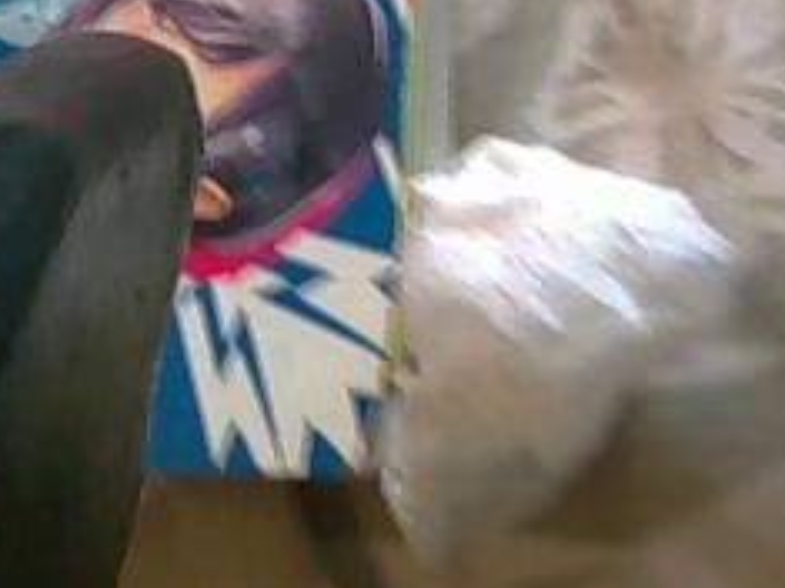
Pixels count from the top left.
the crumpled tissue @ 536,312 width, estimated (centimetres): 5.2
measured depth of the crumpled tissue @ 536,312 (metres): 0.181
